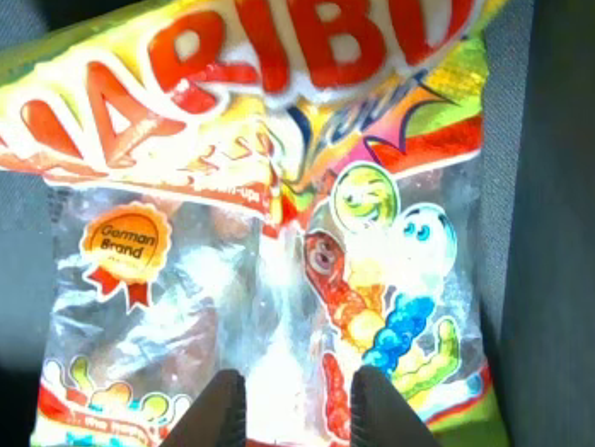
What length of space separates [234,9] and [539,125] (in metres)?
0.082

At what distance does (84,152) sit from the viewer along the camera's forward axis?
11.2 centimetres

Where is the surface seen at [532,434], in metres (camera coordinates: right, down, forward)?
(0.064, 0.057, 0.152)

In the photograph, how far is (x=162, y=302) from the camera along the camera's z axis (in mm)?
144

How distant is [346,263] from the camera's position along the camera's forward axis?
14.0 centimetres

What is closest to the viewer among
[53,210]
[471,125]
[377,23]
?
[377,23]

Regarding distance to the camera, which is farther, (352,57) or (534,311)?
(534,311)

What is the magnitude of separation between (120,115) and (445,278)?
0.291 feet

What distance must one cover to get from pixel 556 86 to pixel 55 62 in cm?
10.8

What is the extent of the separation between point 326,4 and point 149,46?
0.034 m

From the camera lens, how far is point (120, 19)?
10.3cm

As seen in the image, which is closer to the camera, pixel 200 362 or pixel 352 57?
pixel 352 57

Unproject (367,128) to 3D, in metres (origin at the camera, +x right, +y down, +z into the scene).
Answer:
(0.016, -0.022, 0.131)

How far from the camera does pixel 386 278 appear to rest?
0.142 meters

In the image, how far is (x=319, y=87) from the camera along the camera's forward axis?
102 millimetres

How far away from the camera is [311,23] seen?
10.0 centimetres

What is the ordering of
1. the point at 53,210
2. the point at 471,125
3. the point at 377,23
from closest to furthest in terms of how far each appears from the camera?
the point at 377,23
the point at 471,125
the point at 53,210

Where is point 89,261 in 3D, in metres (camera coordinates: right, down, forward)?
(-0.056, 0.010, 0.148)

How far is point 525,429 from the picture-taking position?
0.156 m

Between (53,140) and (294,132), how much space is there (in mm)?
48

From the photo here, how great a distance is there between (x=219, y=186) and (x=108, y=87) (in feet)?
0.116

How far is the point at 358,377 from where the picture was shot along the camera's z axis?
0.087 meters

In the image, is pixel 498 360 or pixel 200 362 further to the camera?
pixel 498 360
